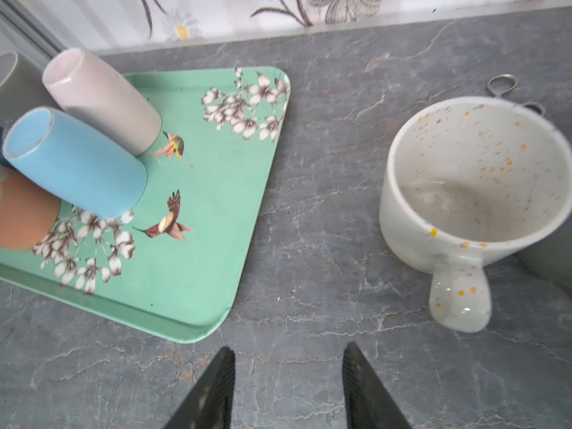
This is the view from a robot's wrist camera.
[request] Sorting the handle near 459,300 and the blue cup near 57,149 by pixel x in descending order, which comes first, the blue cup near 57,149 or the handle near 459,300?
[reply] The handle
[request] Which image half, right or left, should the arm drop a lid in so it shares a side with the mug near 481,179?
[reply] Right
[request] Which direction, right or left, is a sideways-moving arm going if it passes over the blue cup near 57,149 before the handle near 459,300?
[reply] Right
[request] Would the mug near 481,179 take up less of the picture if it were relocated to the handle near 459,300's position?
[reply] No
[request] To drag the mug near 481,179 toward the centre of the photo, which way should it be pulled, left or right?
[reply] Left
